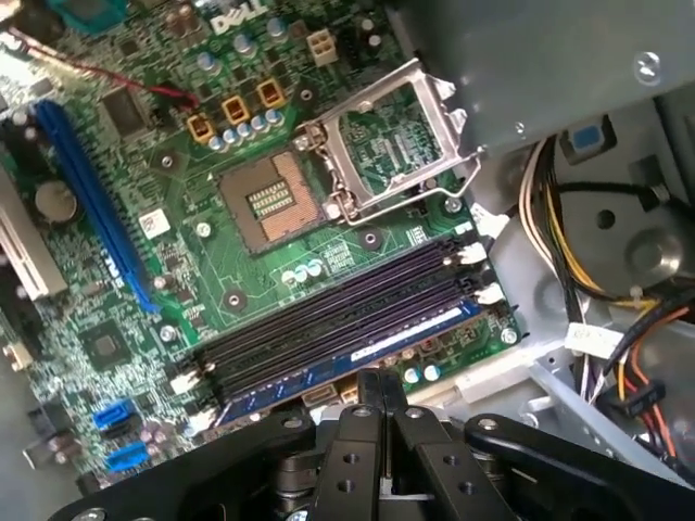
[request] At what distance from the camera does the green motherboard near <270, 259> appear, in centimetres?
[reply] Close to 21.2 cm.
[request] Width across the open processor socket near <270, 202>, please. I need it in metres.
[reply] I'd estimate 0.039 m.
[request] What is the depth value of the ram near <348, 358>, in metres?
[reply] Somewhere near 0.197 m.
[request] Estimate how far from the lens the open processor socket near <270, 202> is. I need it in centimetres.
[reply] Looks like 20.8 cm.
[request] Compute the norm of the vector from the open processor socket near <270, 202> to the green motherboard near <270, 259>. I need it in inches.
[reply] They're about 1.1 in apart.
